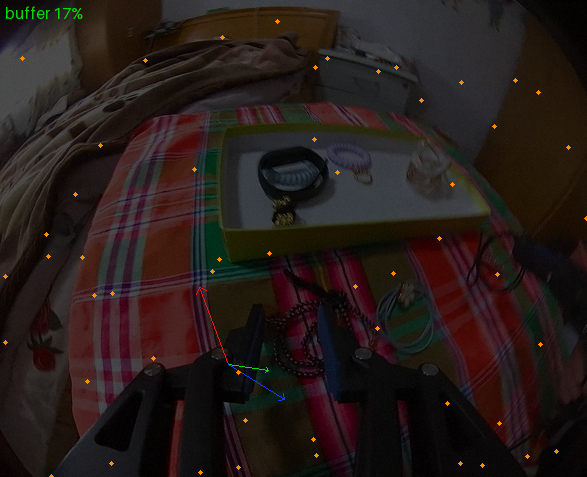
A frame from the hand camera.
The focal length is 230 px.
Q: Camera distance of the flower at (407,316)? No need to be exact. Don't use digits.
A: fourteen centimetres
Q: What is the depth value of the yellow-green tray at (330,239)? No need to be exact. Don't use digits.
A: fifteen centimetres
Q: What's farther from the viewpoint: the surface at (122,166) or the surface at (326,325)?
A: the surface at (122,166)
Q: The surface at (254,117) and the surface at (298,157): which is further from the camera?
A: the surface at (254,117)
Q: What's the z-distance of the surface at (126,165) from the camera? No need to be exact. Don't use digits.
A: twenty-one centimetres
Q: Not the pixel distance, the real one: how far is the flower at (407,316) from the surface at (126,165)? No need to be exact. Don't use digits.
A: thirty-three centimetres
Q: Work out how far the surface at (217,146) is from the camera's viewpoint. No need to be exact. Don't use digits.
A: twenty-four centimetres
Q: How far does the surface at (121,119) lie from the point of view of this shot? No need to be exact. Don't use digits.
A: thirty centimetres
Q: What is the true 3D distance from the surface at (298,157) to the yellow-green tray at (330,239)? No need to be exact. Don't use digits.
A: nine centimetres
